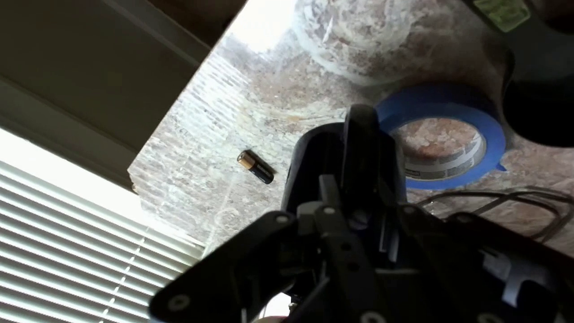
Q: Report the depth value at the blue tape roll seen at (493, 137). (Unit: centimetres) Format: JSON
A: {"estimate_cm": 25.0}
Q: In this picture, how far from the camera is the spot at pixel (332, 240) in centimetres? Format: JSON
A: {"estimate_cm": 10.1}
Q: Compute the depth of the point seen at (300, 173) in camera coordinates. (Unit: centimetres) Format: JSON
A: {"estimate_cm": 21.3}
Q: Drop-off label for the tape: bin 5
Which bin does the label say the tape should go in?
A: Bin 5
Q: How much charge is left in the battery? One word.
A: Unknown
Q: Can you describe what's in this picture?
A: A wrist camera view past a dark gripper shows a stone-patterned tabletop with a small battery, a roll of blue tape and a dark cable, with window blinds off to the side.
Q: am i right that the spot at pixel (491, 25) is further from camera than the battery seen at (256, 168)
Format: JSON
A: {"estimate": false}
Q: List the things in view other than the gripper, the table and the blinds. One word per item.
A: battery, tape, cable
